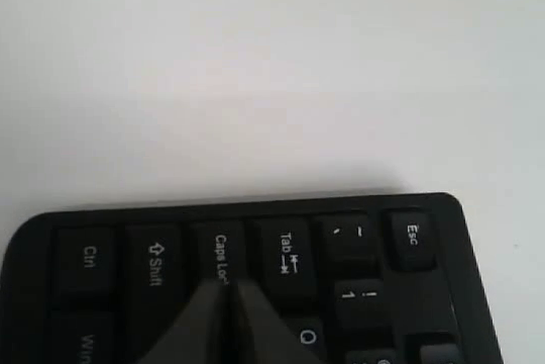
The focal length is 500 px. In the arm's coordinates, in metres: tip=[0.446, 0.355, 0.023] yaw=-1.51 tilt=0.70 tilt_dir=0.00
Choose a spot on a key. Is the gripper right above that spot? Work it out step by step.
Key: pixel (220, 252)
Going straight down, the gripper lands at: (218, 348)
Offset right in the image ≈ 0.000 m
Offset up in the image ≈ 0.026 m
Image right, in the arm's axes = (cos(yaw), sin(yaw)) = (cos(-1.51), sin(-1.51)) = (0.061, -0.998)
Image up, in the arm's axes = (-sin(yaw), cos(yaw)) = (0.998, 0.061)
Move = offset right · image right + offset up · image up = 0.000 · (0.061, -0.998) + 0.026 · (0.998, 0.061) = (0.026, 0.002) m
New position = tip + move = (0.446, 0.355) + (0.026, 0.002) = (0.472, 0.357) m
Length of the move = √(0.026² + 0.002²) = 0.026 m
Lined up (within 0.02 m)? 0.026 ≥ 0.02, so no
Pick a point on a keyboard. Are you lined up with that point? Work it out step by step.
Keyboard: pixel (370, 277)
Going straight down, the gripper lands at: (218, 348)
Offset right in the image ≈ 0.042 m
Offset up in the image ≈ 0.019 m
Image right, in the arm's axes = (cos(yaw), sin(yaw)) = (cos(-1.51), sin(-1.51)) = (0.061, -0.998)
Image up, in the arm's axes = (-sin(yaw), cos(yaw)) = (0.998, 0.061)
Move = offset right · image right + offset up · image up = 0.042 · (0.061, -0.998) + 0.019 · (0.998, 0.061) = (0.022, -0.041) m
New position = tip + move = (0.446, 0.355) + (0.022, -0.041) = (0.468, 0.314) m
Length of the move = √(0.022² + (-0.041)²) = 0.047 m
Lined up (within 0.02 m)? 0.047 ≥ 0.02, so no
